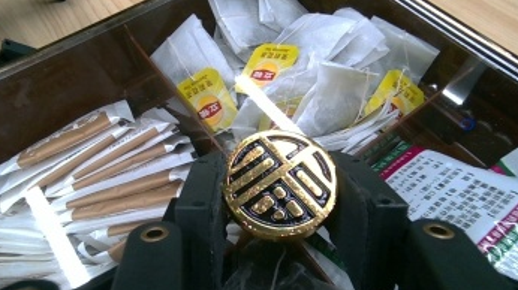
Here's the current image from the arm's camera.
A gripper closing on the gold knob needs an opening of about 29 millimeters.
